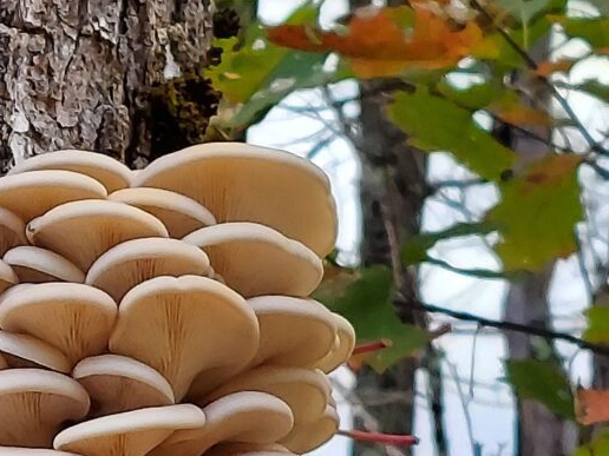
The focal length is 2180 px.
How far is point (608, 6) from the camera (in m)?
1.378
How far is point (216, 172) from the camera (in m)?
0.970
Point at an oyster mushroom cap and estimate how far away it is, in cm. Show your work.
Pixel: (251, 189)
Endpoints: (146, 164), (333, 211)
Span in pixels = √((333 − 146)² + (211 − 164)²) = 193 px
Real span ≈ 8.7 cm
Distance from the camera = focal length × real span / span in pixels = 2180 × 8.7 / 193 = 98.3 cm
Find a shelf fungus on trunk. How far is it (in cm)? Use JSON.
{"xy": [119, 369], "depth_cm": 91.6}
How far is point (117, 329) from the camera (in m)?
0.927
